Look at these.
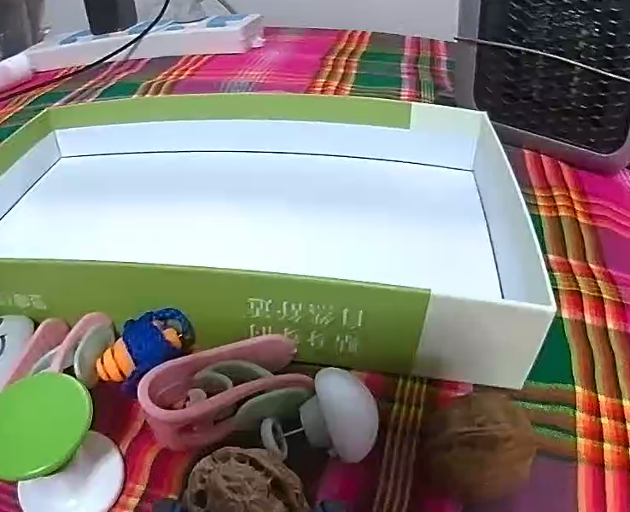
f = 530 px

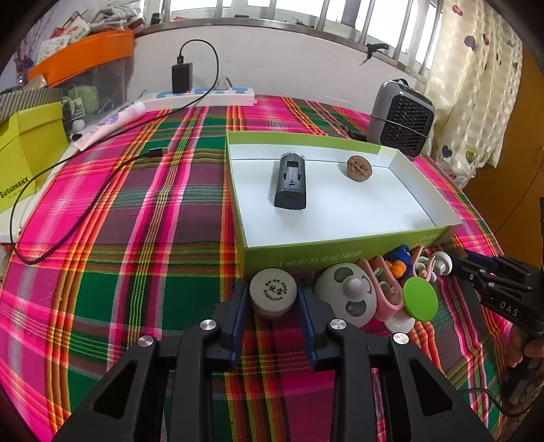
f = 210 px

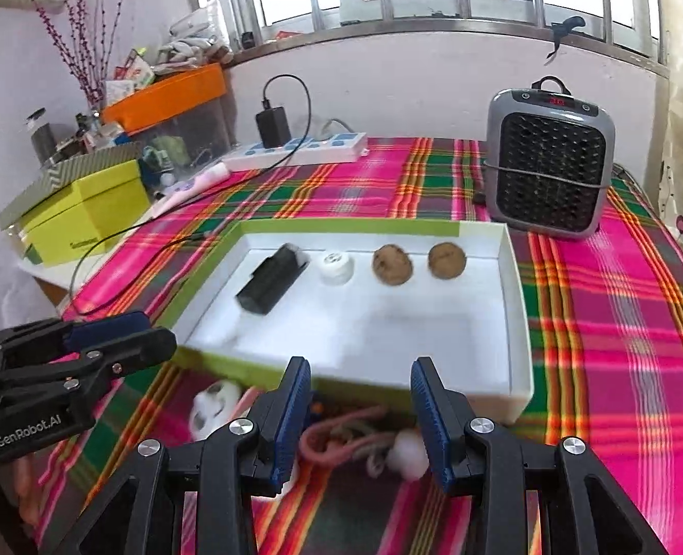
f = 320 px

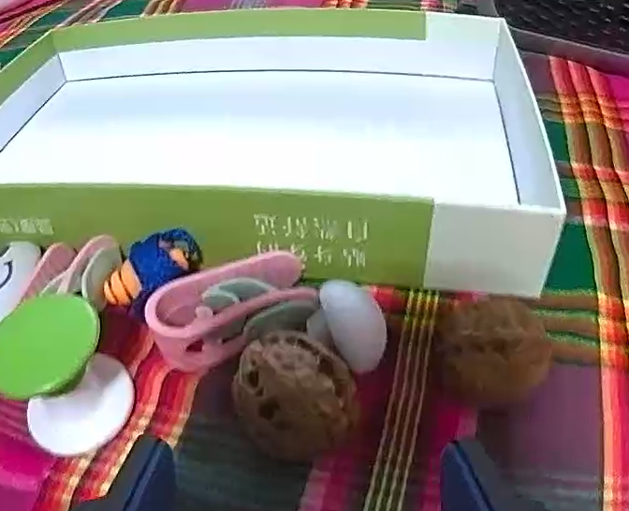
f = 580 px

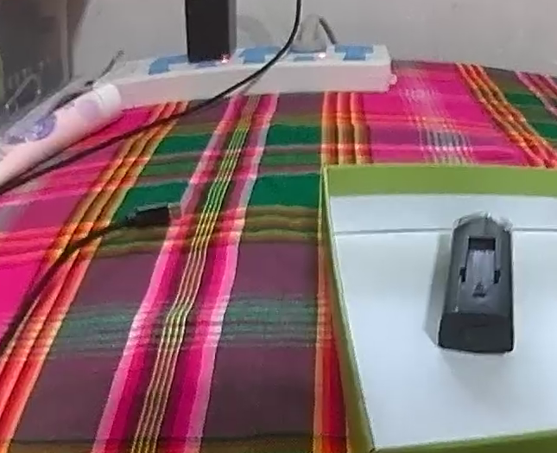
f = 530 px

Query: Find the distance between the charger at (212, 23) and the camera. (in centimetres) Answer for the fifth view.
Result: 43.4cm
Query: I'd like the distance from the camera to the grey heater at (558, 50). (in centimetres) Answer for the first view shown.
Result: 25.4cm
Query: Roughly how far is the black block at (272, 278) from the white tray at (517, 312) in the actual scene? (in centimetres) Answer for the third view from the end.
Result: 17.9cm
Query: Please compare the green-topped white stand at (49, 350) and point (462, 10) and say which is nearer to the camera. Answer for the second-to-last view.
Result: the green-topped white stand at (49, 350)
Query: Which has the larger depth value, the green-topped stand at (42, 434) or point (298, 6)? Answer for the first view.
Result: point (298, 6)
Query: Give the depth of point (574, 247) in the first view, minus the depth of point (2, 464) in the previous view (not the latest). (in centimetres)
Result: 8.6cm
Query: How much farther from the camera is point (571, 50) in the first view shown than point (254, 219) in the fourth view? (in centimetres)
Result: 8.6cm
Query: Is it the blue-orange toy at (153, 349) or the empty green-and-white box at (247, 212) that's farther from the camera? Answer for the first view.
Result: the empty green-and-white box
